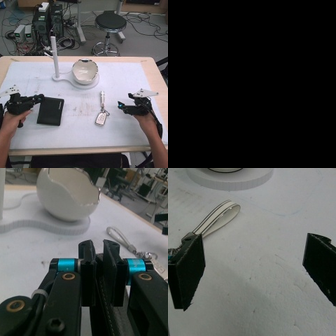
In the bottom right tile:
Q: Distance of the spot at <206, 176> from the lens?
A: 24.4 centimetres
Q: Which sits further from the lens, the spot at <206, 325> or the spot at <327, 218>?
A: the spot at <327, 218>
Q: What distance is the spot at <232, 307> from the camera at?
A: 14.2 centimetres
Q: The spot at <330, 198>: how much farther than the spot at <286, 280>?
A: 9.4 centimetres
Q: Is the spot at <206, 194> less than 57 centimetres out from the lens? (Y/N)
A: Y
